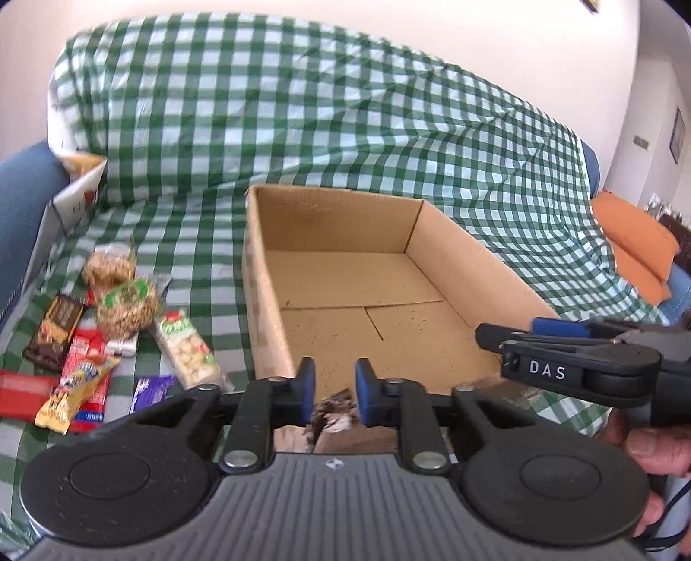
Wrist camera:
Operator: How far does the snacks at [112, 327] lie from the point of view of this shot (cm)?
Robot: 28.0
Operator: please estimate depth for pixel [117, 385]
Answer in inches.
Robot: 10.2
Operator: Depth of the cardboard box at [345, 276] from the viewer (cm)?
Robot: 45.8
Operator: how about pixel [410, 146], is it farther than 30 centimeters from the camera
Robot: Yep
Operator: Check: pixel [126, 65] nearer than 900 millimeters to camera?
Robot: Yep
